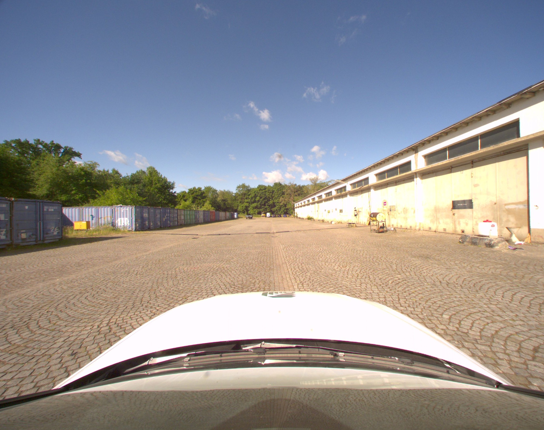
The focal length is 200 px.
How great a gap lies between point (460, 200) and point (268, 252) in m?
10.5

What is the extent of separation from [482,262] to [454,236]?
18.7ft

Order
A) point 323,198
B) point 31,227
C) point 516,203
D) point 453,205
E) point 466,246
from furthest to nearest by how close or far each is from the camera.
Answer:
1. point 323,198
2. point 31,227
3. point 453,205
4. point 516,203
5. point 466,246

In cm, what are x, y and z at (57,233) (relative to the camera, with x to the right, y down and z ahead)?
(-1338, 115, 1302)

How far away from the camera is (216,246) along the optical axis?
10.3m

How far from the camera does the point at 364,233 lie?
1272cm

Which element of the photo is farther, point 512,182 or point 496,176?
point 496,176

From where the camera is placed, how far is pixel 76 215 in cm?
2044

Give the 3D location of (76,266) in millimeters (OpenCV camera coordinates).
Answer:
(-6550, 1712, 7006)

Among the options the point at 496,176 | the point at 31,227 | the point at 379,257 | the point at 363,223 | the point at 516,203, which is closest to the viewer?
the point at 379,257

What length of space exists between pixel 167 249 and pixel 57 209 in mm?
8910

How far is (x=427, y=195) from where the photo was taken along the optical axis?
1273 centimetres

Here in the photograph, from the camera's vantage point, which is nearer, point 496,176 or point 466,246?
point 466,246

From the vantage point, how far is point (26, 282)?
17.6 ft

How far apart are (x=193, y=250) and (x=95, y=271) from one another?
362 centimetres

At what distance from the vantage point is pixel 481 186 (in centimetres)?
938

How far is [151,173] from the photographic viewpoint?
65569 mm

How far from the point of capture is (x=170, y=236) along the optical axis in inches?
642

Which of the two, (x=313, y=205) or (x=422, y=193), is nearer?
(x=422, y=193)

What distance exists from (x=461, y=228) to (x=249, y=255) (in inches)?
437

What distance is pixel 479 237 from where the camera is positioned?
23.8 feet

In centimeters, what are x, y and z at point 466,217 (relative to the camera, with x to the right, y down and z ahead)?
(988, 13, 1021)

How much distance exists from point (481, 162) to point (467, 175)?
847 mm
